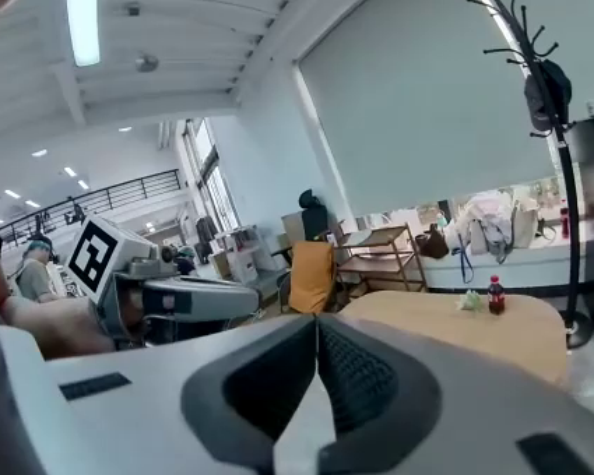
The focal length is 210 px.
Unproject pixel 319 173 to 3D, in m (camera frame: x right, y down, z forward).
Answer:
(0.215, -0.626, 2.002)

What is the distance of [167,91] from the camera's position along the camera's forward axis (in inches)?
79.32

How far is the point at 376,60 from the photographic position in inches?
50.30

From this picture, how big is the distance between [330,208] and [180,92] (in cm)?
237.5

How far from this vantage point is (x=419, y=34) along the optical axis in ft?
3.07

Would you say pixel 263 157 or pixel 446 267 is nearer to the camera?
pixel 446 267

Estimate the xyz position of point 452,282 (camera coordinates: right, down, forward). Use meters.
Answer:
(1.144, 0.370, 1.332)

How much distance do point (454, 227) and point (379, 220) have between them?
875 mm

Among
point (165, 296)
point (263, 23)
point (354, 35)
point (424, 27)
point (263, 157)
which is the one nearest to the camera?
point (165, 296)

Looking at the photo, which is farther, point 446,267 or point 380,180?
point 380,180

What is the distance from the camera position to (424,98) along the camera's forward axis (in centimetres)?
115.3

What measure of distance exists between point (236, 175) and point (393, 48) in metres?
2.92

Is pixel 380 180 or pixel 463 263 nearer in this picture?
pixel 463 263

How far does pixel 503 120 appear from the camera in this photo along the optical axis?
820 mm

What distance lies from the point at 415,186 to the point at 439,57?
3.251ft

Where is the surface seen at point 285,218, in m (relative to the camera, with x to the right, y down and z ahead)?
(-0.145, -0.240, 2.697)

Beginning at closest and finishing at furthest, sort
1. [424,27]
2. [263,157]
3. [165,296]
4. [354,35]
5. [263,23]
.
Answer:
[165,296] < [424,27] < [354,35] < [263,23] < [263,157]

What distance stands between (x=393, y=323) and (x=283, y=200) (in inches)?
81.61

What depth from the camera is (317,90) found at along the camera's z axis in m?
1.85

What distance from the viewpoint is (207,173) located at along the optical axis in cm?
460.8

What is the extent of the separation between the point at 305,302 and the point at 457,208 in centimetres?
135.0

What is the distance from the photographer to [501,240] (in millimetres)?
955

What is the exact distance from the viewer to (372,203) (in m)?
1.91
